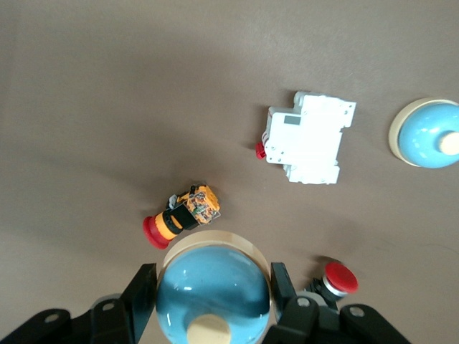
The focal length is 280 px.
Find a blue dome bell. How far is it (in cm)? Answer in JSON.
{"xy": [212, 291], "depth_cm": 12.9}
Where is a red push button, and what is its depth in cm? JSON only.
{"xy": [335, 278], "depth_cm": 29.6}
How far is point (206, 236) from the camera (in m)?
0.152
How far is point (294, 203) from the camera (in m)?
0.297
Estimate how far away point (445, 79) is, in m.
0.247
